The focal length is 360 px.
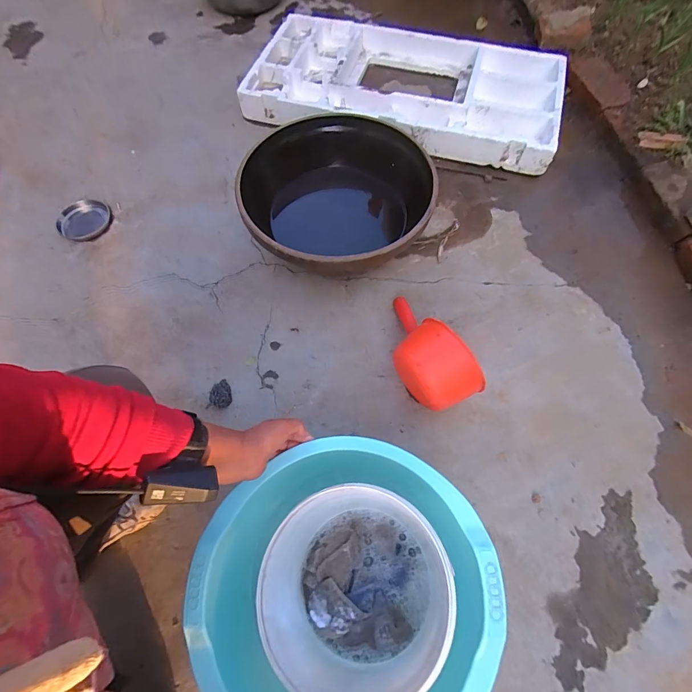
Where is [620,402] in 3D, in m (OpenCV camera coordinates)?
(0.580, 0.119, 0.768)

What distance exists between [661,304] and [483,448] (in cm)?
59.7

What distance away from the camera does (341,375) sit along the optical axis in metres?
0.799

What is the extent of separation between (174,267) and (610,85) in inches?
55.89

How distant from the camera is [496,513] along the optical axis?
2.250 ft

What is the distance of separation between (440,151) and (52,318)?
43.95 inches

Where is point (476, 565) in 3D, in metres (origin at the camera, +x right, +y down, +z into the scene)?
(0.171, 0.288, 0.476)

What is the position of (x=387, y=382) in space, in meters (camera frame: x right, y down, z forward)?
(0.091, 0.078, 0.786)

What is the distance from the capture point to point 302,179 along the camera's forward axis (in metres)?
1.015

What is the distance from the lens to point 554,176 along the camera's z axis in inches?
40.72

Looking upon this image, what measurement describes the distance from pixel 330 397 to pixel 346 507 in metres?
0.242

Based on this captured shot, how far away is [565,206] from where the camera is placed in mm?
995

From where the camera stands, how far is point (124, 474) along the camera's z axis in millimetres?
364

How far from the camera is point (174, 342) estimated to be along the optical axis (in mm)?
838

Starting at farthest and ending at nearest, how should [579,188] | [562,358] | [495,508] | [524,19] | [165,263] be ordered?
[524,19], [579,188], [165,263], [562,358], [495,508]

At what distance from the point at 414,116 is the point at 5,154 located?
4.272 feet

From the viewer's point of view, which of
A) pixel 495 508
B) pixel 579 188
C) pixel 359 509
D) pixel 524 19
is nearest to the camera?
pixel 359 509

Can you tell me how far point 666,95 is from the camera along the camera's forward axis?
1136mm

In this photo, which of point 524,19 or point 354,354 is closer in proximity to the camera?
point 354,354

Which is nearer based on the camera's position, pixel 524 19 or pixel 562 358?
pixel 562 358

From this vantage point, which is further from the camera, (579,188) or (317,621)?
(579,188)

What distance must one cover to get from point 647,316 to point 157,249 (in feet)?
4.036

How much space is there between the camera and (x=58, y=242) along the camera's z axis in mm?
996
